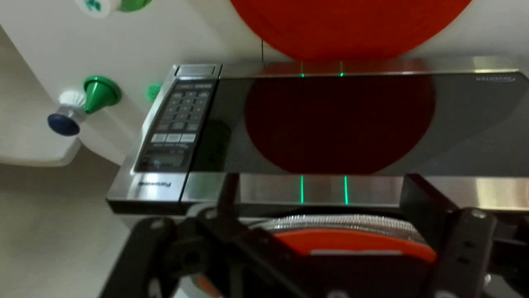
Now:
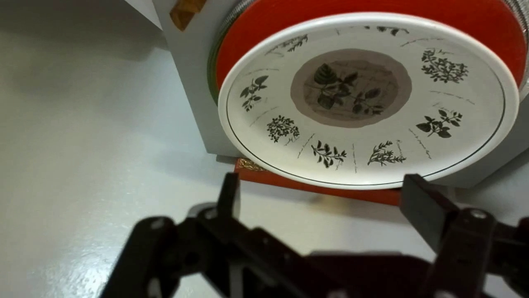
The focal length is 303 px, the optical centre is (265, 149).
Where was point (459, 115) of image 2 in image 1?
out of view
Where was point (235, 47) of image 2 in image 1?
hidden
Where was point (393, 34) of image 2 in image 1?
hidden
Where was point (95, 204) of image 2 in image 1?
out of view
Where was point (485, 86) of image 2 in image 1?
out of view
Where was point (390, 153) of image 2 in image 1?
out of view
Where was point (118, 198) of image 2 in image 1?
out of view
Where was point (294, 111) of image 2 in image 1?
out of view
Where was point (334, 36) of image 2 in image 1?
hidden
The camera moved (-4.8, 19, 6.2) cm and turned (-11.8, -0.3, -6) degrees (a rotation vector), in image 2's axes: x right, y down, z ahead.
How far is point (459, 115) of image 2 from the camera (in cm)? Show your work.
Same point in image 1: out of view, so can't triangulate
Depth by eye ~ 36.9 cm
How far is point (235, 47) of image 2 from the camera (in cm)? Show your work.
Same point in image 1: hidden, so can't triangulate
Depth by eye ~ 36.8 cm
